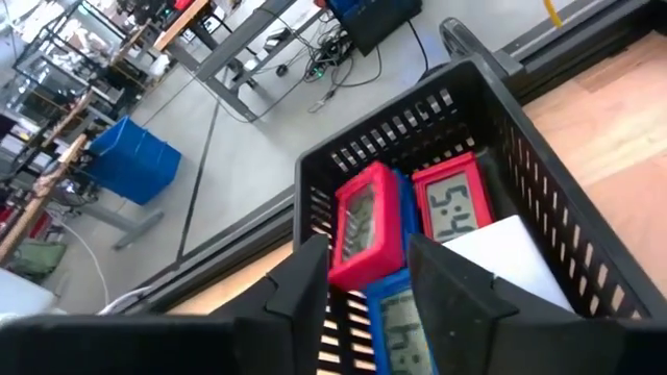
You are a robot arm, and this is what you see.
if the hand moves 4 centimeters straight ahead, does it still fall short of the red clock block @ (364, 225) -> Yes.
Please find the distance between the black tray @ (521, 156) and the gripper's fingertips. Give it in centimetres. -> 8.3 centimeters.
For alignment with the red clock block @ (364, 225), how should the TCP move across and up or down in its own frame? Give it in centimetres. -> 0.4 centimeters right; 2.0 centimeters down.
